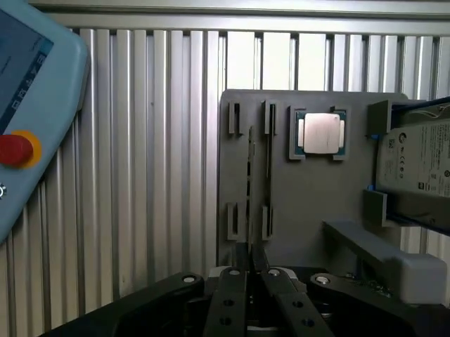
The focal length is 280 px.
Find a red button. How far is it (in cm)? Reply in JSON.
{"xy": [16, 147], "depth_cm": 25.2}
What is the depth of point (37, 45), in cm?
26.5
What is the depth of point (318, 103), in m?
0.301
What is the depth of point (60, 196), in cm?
31.0
